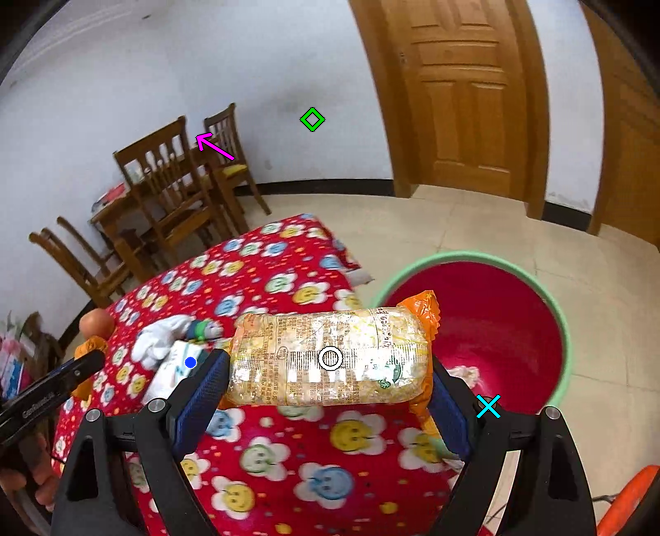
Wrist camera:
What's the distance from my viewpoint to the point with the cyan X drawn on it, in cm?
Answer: 6 centimetres, roughly.
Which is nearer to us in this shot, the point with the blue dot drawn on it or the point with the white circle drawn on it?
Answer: The point with the white circle drawn on it is nearer.
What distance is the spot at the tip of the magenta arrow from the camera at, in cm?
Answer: About 219 centimetres from the camera.
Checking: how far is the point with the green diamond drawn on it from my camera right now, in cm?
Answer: Approximately 151 centimetres.
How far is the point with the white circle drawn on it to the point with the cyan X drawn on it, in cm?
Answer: ~6 centimetres
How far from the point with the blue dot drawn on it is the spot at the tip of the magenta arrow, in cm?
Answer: Close to 284 centimetres.
